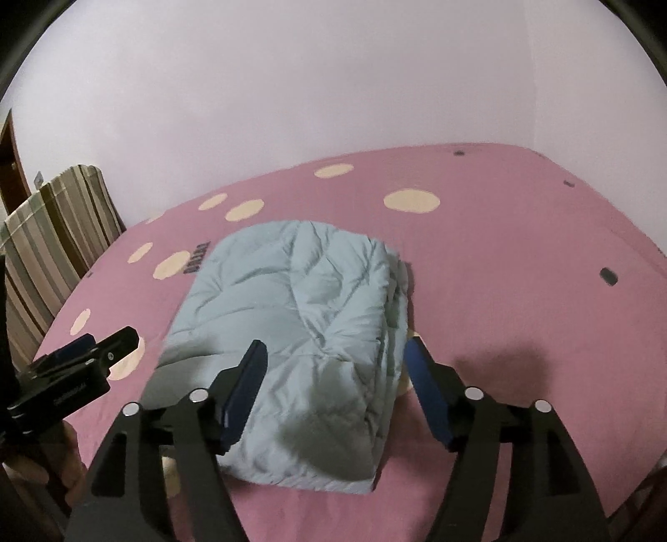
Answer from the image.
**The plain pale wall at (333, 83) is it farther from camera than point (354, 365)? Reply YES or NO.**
YES.

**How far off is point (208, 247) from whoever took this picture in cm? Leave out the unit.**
49.0

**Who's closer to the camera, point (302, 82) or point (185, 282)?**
point (185, 282)

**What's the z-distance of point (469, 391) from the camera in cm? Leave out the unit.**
7.0

